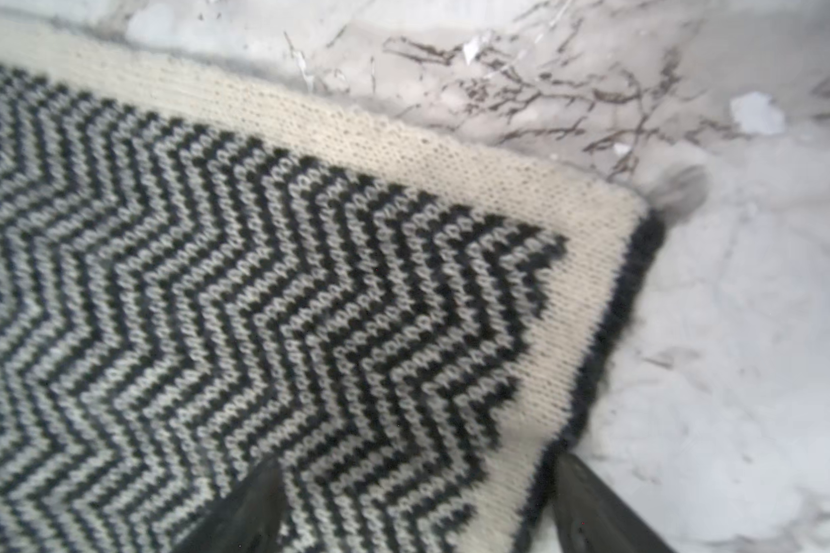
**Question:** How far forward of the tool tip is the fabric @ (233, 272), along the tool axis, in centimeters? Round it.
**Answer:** Roughly 3 centimeters ahead of the tips.

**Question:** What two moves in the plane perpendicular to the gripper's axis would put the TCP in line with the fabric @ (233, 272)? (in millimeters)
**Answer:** Move the gripper 56 millimeters to the left and 44 millimeters up.

